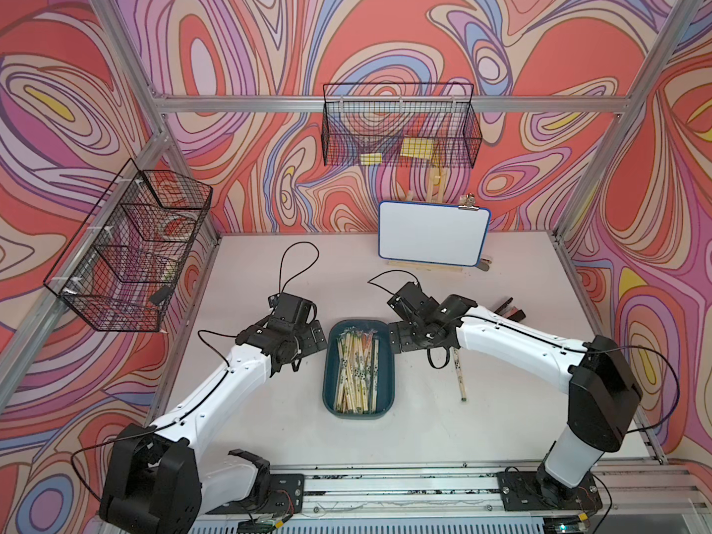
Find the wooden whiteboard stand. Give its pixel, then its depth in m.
(435, 186), 0.936 m
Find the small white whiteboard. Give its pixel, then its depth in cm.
(440, 233), 99.9 cm
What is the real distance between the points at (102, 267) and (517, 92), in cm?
102.0
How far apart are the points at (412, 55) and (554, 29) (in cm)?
31.5
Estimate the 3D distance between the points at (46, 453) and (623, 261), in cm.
131.0
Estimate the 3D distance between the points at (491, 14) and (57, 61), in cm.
85.9
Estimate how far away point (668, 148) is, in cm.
81.0
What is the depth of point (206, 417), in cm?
45.6
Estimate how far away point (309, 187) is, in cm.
112.9
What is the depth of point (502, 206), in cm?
117.8
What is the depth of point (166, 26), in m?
0.79
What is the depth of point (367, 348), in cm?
93.9
